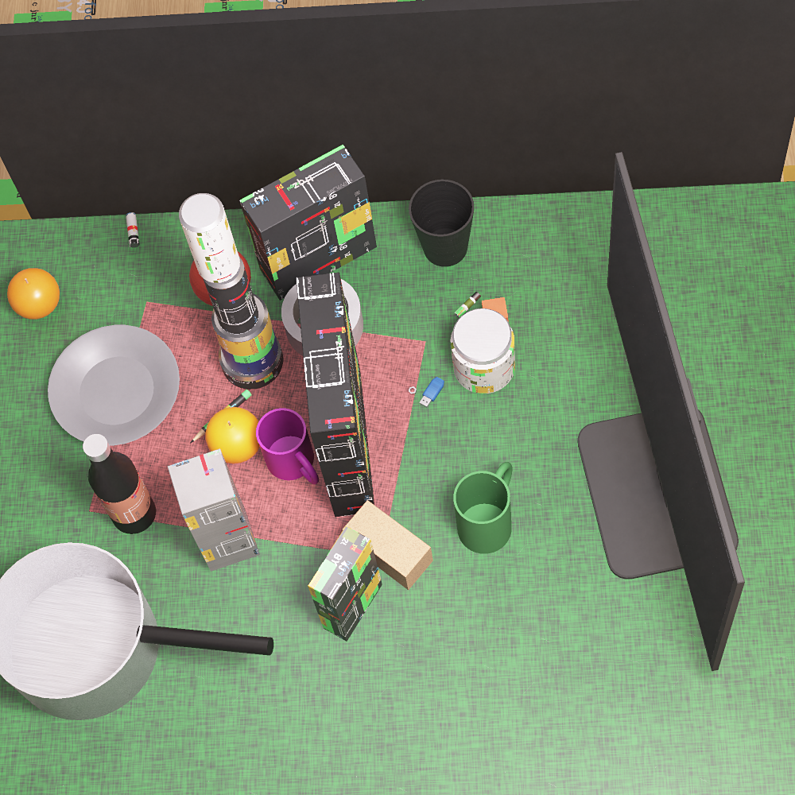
Compute the depth difference, the spot at pixel column 374, row 191 minus the cup at column 443, row 220. Measure in cm. Roughly is fine. Spell it out.
Answer:
Forty centimetres
Is the can at column 209, row 238 less than 110 centimetres from the camera? (yes/no)
Answer:
No
Estimate the camera's range to the spot at pixel column 290, row 449. Measure in cm. Roughly is fine. Spell it out.
Answer:
Two hundred forty-eight centimetres
Say the depth of the jar at column 482, row 350. Measure in cm. Roughly is fine. Spell it out.
Answer:
Two hundred forty-one centimetres
In three-dimensional space, how far apart are the jar at column 482, row 350 and the spot at pixel column 585, row 684 (cm)? Roughly is fine. Spell it out.
Answer:
Forty-five centimetres
For this image, determine the depth of the spot at pixel column 308, row 211. Measure in cm. Roughly is fine. Spell it out.
Answer:
Two hundred forty-two centimetres
Quick one: depth of the monitor at column 659, row 447 (cm)? Roughly is fine. Spell it out.
Answer:
Two hundred twenty-eight centimetres
Quick check: how far is the can at column 209, row 238 from the cup at column 443, row 220 (cm)? Roughly is fine. Spell it out.
Answer:
Fifty centimetres
